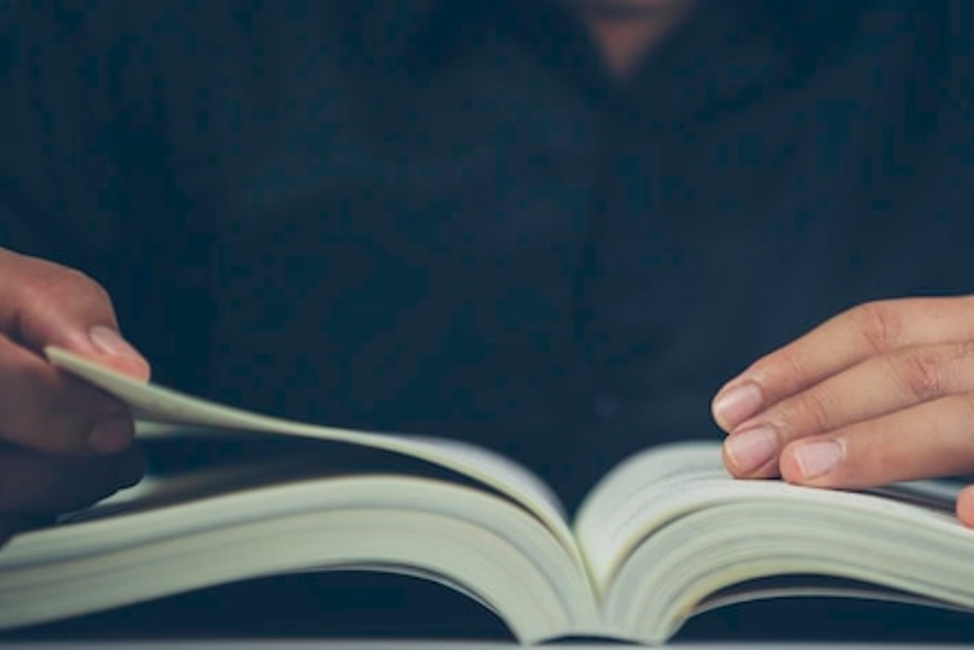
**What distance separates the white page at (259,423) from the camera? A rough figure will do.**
40 centimeters

